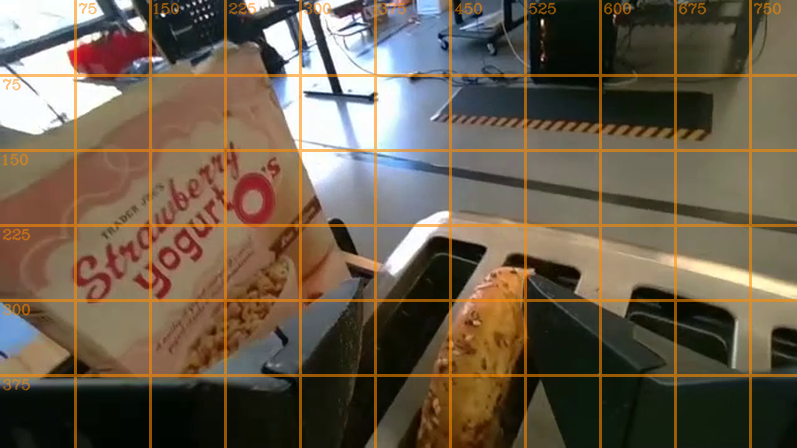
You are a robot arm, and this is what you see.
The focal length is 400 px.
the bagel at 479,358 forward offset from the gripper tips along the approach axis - 3.0 cm.
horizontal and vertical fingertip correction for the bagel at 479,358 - Right 1.7 cm / down 4.5 cm.
